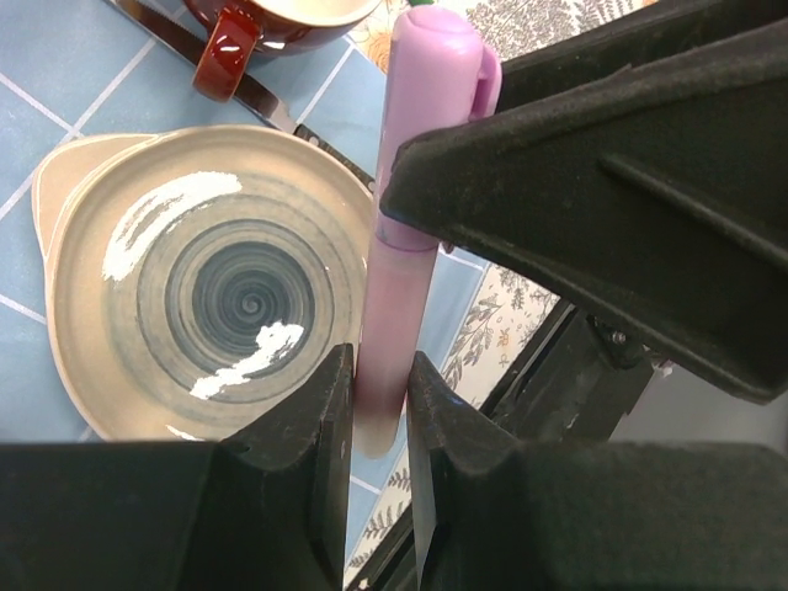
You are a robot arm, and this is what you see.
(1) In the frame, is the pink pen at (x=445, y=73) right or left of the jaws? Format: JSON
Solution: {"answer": "right"}
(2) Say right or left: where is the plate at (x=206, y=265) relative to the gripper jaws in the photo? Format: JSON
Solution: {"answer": "left"}
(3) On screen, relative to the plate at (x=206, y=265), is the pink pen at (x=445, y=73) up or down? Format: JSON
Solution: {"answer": "up"}
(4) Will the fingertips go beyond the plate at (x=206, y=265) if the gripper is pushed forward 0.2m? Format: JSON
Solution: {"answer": true}
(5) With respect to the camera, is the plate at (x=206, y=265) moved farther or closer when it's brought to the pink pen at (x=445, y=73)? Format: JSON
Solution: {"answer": "closer"}
